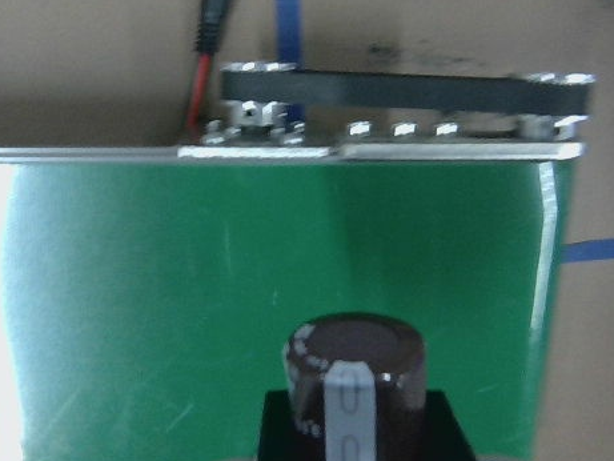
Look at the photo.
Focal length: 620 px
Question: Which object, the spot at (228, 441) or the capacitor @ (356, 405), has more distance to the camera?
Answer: The spot at (228, 441)

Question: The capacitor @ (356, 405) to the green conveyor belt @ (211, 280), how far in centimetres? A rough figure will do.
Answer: 12 cm

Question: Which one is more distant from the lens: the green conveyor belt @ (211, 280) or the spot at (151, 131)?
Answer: The spot at (151, 131)

